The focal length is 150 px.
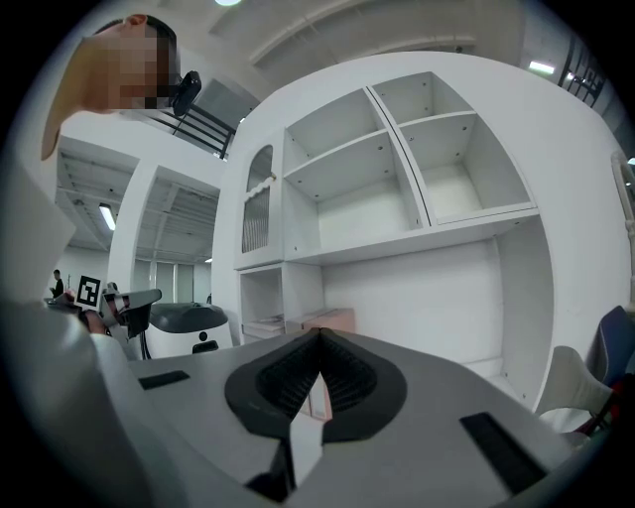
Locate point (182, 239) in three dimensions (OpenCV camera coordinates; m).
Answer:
(-3.648, -0.388, 3.101)

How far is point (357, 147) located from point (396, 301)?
0.54m

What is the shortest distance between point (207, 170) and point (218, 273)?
1.27m

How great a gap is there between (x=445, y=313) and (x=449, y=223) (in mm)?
346

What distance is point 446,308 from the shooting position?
0.40 m

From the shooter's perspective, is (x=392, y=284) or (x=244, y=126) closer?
(x=392, y=284)

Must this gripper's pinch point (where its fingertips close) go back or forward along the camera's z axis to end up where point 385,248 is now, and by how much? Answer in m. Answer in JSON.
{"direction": "forward", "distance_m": 0.278}

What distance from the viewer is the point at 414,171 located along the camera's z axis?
29.5 centimetres

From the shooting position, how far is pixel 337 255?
0.43 meters

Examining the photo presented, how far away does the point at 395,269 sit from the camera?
0.52m

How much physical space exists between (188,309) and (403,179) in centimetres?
114.3

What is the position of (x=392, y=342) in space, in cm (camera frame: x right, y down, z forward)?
(26.8, 33.0, 47.7)

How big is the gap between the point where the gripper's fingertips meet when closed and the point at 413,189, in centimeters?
35.3

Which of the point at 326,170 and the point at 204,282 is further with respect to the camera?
the point at 204,282

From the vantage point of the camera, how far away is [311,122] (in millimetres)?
554

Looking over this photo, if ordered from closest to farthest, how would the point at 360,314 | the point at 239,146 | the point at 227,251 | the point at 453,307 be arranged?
1. the point at 453,307
2. the point at 360,314
3. the point at 227,251
4. the point at 239,146

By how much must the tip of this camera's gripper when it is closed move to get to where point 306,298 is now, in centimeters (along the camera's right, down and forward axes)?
(-4.4, 10.5, 41.7)

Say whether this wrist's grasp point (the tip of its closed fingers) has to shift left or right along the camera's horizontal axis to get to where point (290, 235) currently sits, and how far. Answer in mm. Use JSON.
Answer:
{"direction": "left", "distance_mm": 96}

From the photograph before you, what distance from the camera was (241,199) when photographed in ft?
2.11

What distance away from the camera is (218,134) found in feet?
5.57

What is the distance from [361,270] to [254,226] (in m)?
0.46

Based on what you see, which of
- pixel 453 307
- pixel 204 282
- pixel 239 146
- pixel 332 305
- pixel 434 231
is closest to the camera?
pixel 434 231

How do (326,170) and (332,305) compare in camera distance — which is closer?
(326,170)

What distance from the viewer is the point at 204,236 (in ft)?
10.51

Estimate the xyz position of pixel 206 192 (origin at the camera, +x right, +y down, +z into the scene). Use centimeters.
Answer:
(-143.6, -77.8, 154.7)

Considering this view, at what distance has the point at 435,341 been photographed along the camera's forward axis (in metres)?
0.40

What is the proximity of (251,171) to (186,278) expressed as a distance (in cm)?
614.7
